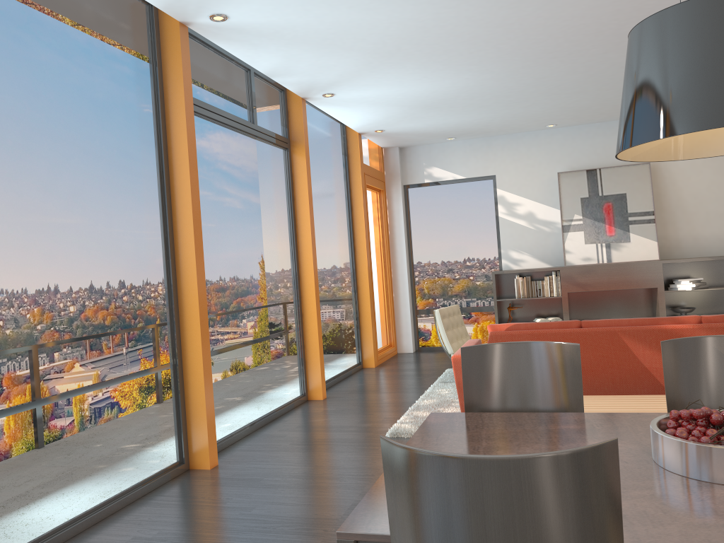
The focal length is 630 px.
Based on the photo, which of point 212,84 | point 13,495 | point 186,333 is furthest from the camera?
point 212,84

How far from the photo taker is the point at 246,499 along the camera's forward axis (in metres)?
3.74

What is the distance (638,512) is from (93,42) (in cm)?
381

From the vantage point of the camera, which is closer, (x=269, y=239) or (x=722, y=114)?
(x=722, y=114)

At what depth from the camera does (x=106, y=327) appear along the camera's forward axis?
3761mm

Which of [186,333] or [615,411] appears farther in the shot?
[186,333]

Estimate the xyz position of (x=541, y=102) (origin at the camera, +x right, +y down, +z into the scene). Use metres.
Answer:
(2.12, -1.94, 7.42)

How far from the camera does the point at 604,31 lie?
519 cm

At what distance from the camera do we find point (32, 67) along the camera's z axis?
3353 millimetres

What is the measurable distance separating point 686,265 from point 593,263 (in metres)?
1.21

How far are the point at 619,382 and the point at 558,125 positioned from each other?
5.37 metres

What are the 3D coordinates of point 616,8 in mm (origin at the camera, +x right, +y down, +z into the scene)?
(1922, -1940, 4729)

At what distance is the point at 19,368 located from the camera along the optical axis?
314 cm

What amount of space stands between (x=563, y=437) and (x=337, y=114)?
5.79m

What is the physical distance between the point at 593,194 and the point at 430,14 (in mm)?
4983

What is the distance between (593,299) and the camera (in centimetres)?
826

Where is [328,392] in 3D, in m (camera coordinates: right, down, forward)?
(-0.37, 1.39, 6.86)

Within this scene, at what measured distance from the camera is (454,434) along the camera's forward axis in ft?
7.33

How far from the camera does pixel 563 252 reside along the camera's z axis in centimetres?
901

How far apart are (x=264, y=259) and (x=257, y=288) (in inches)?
12.4

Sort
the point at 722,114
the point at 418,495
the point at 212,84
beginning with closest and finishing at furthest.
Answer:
1. the point at 418,495
2. the point at 722,114
3. the point at 212,84

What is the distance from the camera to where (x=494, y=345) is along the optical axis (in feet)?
8.79

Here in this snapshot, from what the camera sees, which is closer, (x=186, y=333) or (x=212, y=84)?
(x=186, y=333)
